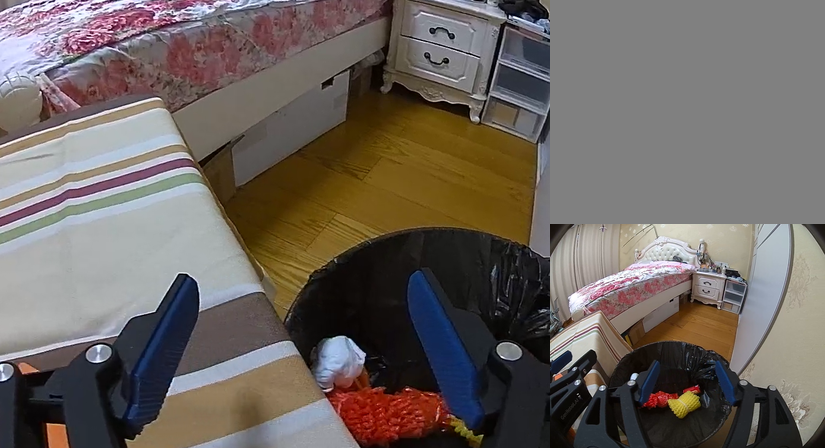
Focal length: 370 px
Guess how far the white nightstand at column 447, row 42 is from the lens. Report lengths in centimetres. Looking through the camera, the white nightstand at column 447, row 42 is about 137.6cm away.
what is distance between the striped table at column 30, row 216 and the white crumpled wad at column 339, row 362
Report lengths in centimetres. The direct distance between the striped table at column 30, row 216 and the white crumpled wad at column 339, row 362 works out to 25.1cm.
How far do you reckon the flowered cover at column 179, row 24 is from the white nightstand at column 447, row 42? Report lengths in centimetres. A straight line from the flowered cover at column 179, row 24 to the white nightstand at column 447, row 42 would be 127.6cm long.
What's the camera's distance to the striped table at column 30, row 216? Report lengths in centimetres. The distance between the camera and the striped table at column 30, row 216 comes out to 21.8cm.
